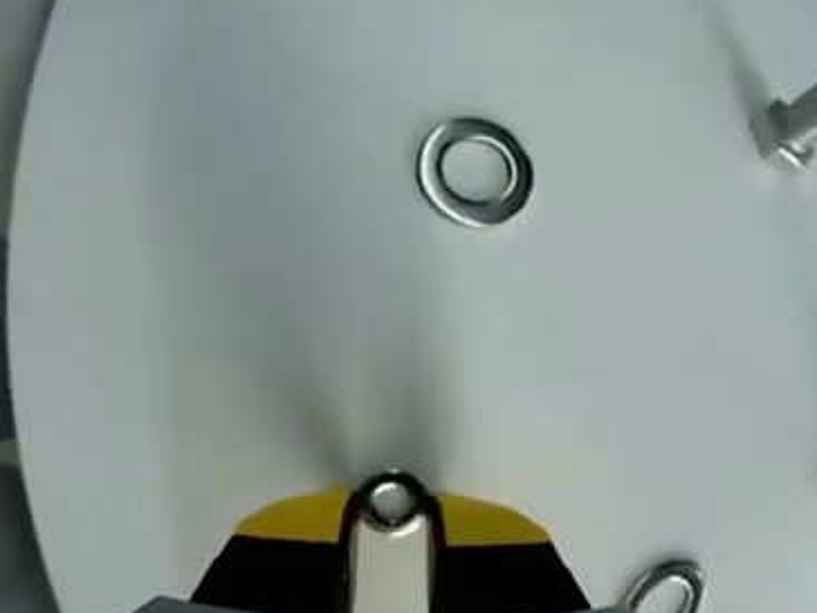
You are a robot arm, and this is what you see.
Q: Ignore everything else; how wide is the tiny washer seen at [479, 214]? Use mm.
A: Approximately 35mm
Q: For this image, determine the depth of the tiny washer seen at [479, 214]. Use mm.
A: Approximately 132mm
